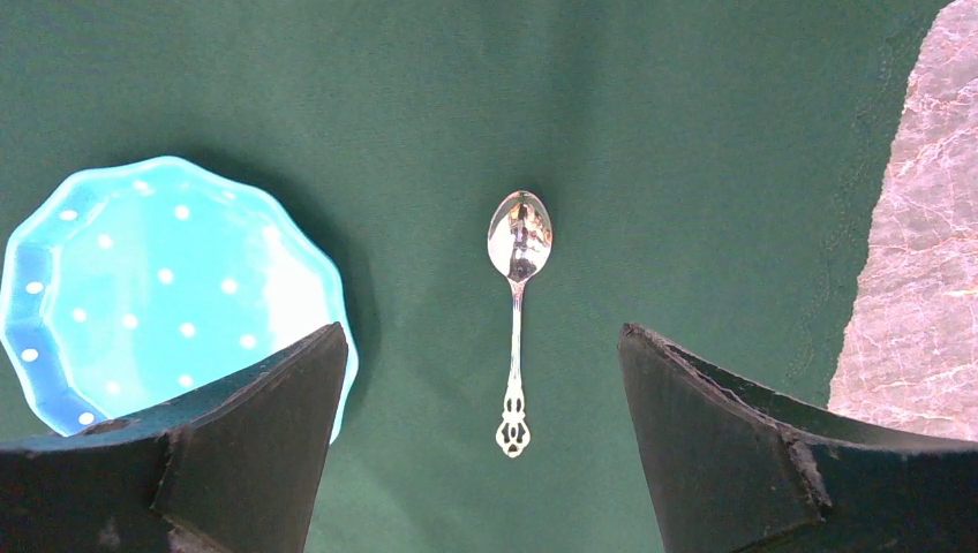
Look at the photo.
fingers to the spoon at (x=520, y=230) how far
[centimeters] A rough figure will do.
11
